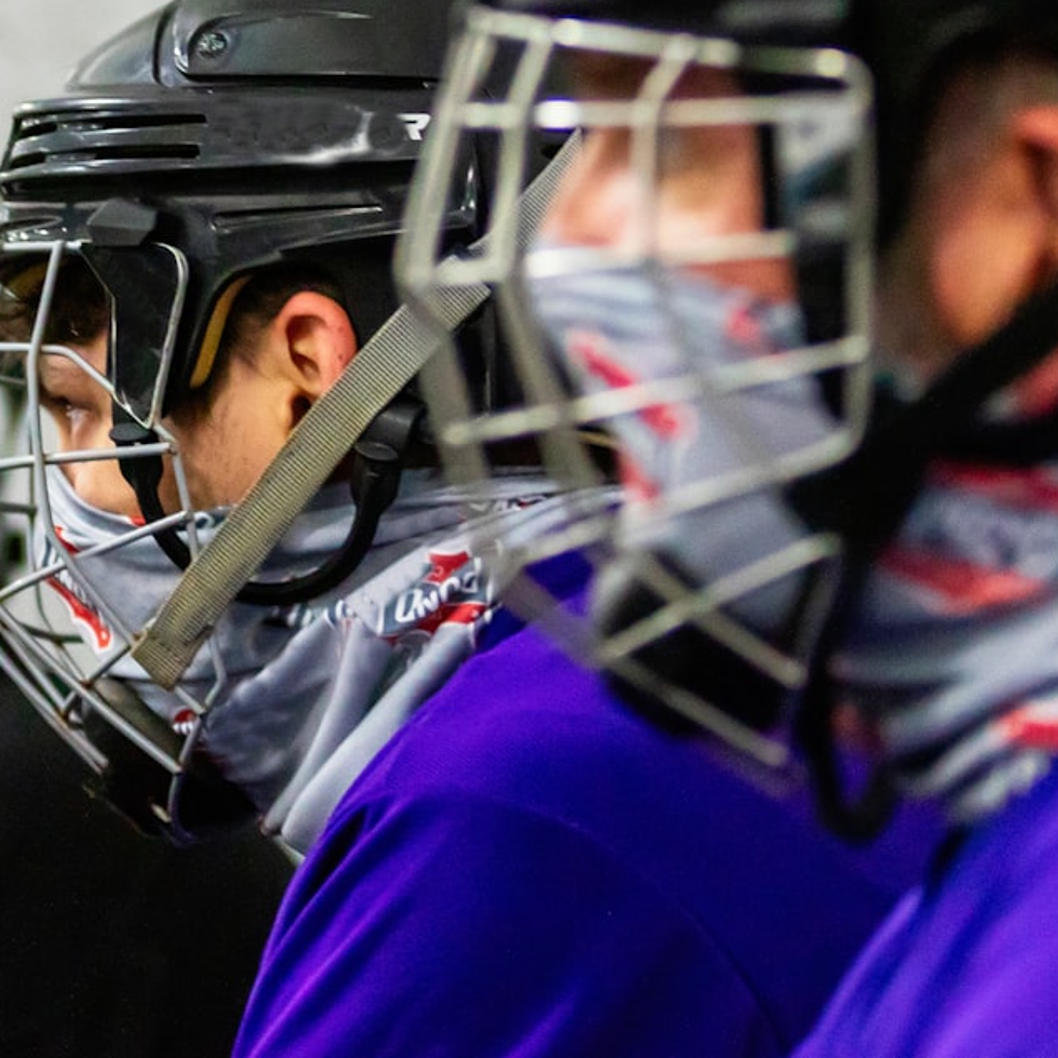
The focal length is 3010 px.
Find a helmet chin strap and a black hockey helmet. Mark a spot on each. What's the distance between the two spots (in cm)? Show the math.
Helmet chin strap: pixel (316, 454), depth ~ 110.3 cm
Black hockey helmet: pixel (163, 280), depth ~ 112.9 cm
Offset across the image ~ 8.7 cm
Depth offset = 112.9 - 110.3 = 2.6 cm
Straight-line distance = sqrt(offset across the image**2 + depth offset**2) = sqrt(8.7**2 + 2.6**2) = 9.1 cm
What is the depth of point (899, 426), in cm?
79.6
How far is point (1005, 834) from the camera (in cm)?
80.9
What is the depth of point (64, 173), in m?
1.15
